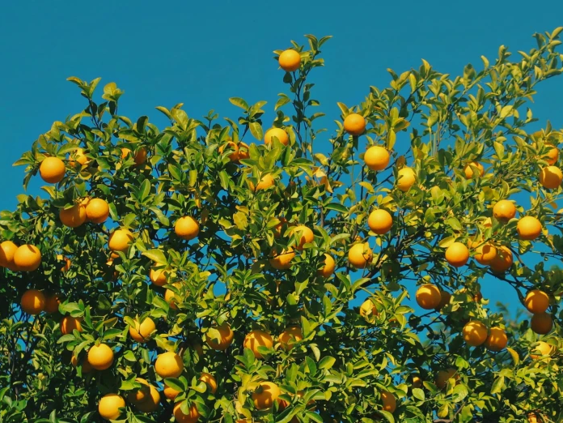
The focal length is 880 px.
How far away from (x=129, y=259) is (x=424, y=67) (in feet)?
8.59

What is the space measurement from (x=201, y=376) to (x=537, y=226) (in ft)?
7.41

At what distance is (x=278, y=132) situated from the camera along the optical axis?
5.89m

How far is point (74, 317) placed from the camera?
5.34 metres

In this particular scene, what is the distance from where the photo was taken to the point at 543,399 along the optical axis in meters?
5.72

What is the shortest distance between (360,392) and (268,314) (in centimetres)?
73

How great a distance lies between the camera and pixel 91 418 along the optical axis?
5.57 meters

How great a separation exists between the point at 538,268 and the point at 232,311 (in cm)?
225

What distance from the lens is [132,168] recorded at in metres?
5.78

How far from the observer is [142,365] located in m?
5.72

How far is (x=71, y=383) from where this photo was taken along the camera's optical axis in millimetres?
6331

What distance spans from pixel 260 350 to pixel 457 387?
1354 mm

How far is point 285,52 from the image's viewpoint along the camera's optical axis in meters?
6.21

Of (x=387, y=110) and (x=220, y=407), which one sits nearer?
(x=220, y=407)

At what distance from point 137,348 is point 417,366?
6.06 ft

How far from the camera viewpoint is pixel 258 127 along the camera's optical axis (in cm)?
588

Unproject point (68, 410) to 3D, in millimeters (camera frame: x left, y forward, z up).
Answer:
(1446, 5956, -1347)

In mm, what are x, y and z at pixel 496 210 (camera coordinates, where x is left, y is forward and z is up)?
(-1345, 5472, 8)

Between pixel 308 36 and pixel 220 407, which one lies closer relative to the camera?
pixel 220 407

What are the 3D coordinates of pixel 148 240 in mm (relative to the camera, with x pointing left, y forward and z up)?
(817, 5387, -176)

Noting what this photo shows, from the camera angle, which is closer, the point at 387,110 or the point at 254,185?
the point at 254,185
